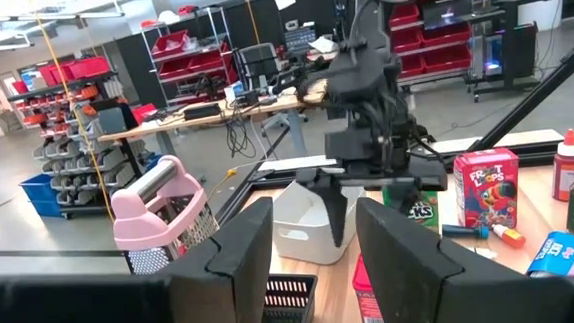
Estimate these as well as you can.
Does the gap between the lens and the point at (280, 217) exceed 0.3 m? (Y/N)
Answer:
Y.
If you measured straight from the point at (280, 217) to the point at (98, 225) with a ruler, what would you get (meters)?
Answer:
About 2.869 m.
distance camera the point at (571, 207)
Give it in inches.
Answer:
About 17.6 in.
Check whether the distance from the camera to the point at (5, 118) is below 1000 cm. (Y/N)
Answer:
Y.
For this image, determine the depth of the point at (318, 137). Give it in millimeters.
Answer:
About 3515 mm.
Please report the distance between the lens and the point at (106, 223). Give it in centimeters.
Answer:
About 289.1 cm.
